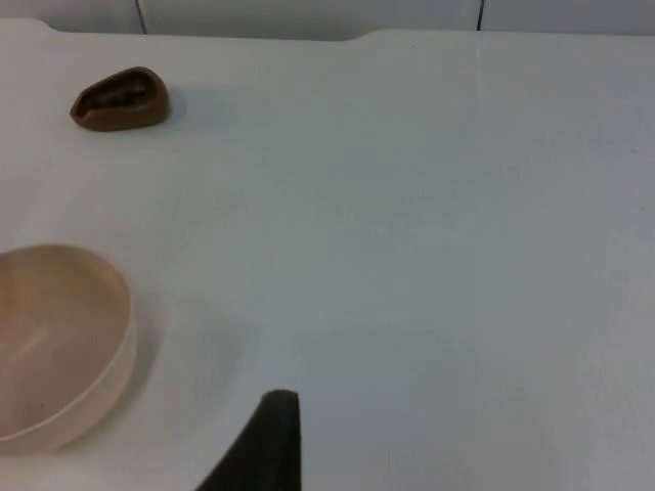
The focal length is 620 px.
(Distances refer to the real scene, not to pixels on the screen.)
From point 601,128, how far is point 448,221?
0.198 meters

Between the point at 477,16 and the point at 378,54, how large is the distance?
0.401ft

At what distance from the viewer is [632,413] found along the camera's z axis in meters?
0.410

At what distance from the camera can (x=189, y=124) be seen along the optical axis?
2.065 ft

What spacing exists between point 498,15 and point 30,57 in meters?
0.533

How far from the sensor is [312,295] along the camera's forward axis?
1.586 ft

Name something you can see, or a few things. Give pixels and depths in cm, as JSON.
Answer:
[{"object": "cup", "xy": [120, 99], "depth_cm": 61.2}, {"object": "bowl", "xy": [57, 343], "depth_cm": 45.9}]

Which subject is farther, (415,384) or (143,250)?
(143,250)

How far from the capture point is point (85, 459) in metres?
0.405

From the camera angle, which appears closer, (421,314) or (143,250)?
(421,314)

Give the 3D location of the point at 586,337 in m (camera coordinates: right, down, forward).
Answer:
(0.186, 0.053, 0.449)

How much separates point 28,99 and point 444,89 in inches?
17.27

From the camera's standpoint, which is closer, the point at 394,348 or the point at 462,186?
the point at 394,348

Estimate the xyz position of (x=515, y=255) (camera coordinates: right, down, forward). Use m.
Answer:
(0.151, -0.007, 0.502)

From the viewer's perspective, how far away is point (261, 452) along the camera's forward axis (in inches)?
3.64

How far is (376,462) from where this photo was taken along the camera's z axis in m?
0.395

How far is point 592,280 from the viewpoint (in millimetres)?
482

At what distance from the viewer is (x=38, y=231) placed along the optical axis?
0.540 metres
